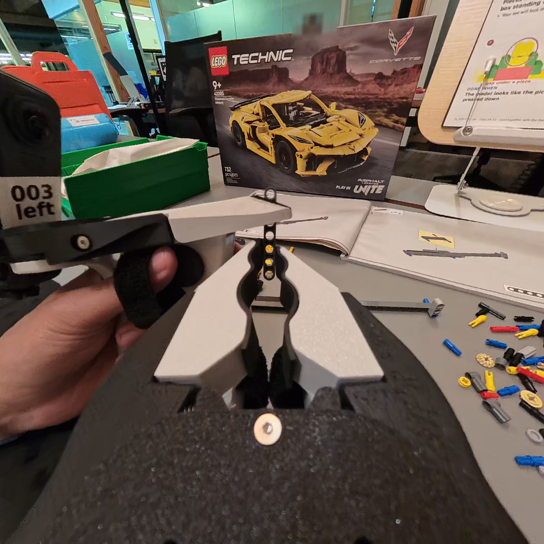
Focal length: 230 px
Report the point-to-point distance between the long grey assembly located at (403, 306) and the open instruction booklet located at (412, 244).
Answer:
approximately 14.0 cm
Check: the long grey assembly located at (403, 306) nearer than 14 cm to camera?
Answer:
nope
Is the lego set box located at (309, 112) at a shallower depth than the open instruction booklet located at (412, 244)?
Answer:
nope
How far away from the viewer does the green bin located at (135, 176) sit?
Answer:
approximately 41.7 cm
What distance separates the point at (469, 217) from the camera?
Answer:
approximately 40.2 cm
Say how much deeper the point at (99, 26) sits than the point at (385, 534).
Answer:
approximately 362.4 cm
